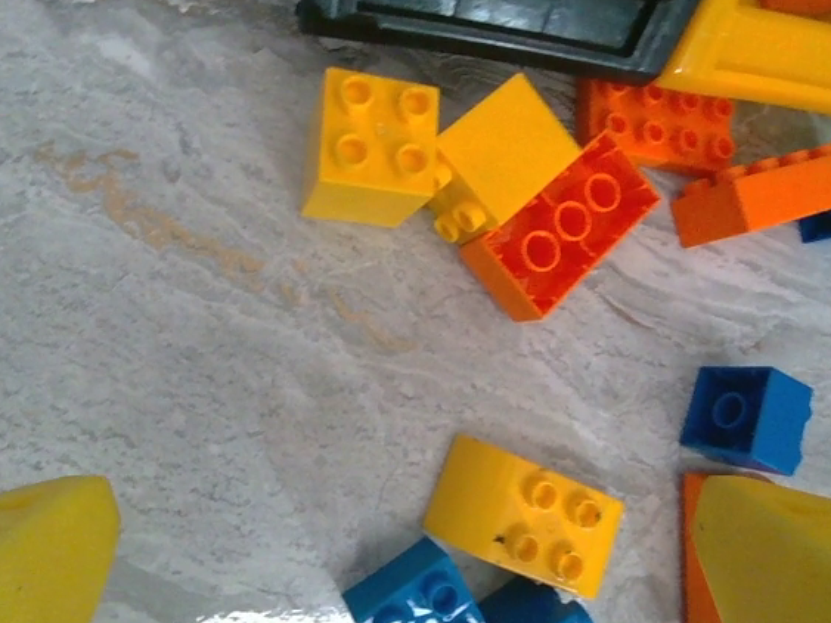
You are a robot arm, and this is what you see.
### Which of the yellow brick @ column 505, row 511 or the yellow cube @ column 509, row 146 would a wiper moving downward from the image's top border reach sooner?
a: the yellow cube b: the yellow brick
a

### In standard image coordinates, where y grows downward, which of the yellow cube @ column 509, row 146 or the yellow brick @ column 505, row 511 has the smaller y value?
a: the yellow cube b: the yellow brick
a

